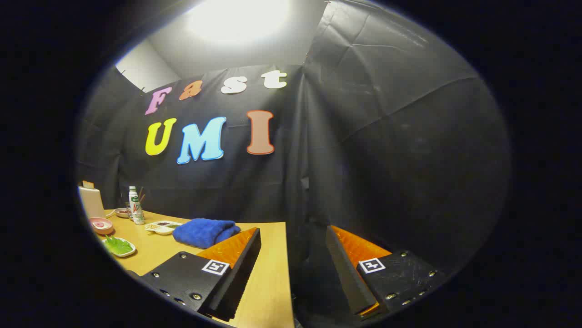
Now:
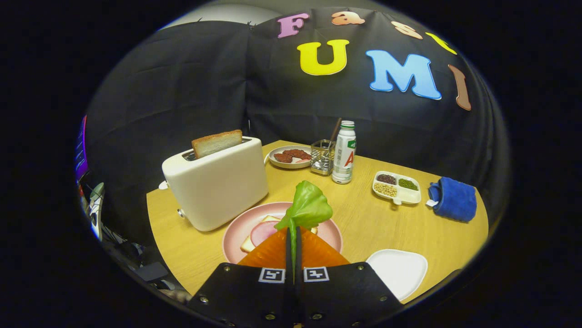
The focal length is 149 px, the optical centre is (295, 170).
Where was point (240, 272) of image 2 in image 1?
on the gripper
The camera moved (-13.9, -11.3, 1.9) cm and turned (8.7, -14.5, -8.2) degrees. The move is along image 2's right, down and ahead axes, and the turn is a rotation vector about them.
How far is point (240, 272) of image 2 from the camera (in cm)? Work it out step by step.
Same point in image 1: it moves with the camera, so can't triangulate
Depth by eye ~ 5.7 cm
